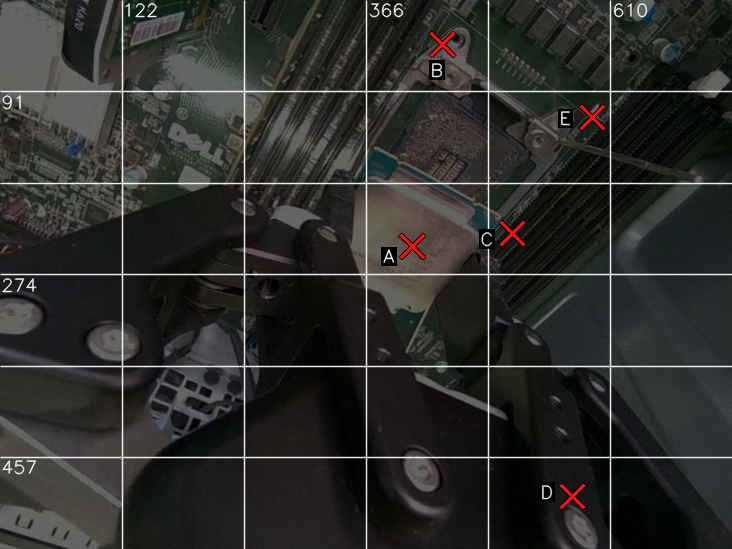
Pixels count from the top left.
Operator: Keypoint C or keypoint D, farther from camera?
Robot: keypoint C
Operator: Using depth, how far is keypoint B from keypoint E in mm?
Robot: 71 millimetres
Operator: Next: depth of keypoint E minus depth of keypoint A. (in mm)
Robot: 47 millimetres
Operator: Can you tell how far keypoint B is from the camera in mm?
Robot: 183 millimetres
